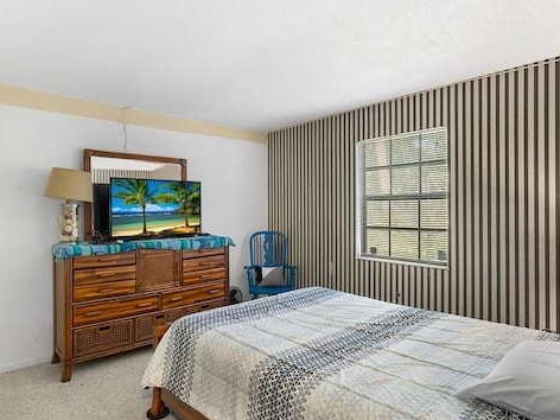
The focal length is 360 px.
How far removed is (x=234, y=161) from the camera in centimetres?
490

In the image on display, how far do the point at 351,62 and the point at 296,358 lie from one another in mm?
2201

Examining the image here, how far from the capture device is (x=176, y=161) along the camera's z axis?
4197 mm

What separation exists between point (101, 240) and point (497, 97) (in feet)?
12.5

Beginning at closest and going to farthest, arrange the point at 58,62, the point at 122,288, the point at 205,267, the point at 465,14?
the point at 465,14 → the point at 58,62 → the point at 122,288 → the point at 205,267

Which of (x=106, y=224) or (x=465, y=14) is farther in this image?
(x=106, y=224)

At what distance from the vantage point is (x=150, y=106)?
3.82m

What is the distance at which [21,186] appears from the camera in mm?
3138

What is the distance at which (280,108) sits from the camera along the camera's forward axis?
4.04 m

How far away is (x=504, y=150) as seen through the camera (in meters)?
3.22

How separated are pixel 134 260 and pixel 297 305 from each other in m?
1.63

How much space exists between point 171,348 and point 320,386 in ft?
3.73

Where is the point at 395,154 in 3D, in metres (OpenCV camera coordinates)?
(1.23, -0.60, 4.04)

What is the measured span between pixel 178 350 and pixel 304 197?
9.59 feet

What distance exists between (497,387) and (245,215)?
3835mm

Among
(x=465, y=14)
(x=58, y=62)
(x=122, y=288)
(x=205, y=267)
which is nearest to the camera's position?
(x=465, y=14)

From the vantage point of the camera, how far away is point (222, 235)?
469cm

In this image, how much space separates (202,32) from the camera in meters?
2.28

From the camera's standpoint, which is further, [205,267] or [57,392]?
[205,267]

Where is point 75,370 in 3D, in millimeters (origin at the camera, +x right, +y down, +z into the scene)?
(-1832, 1436, 3081)

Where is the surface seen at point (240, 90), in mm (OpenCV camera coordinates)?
(-387, -1132, 3417)

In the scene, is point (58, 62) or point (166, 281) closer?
point (58, 62)

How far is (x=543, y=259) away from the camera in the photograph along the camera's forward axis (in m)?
3.04
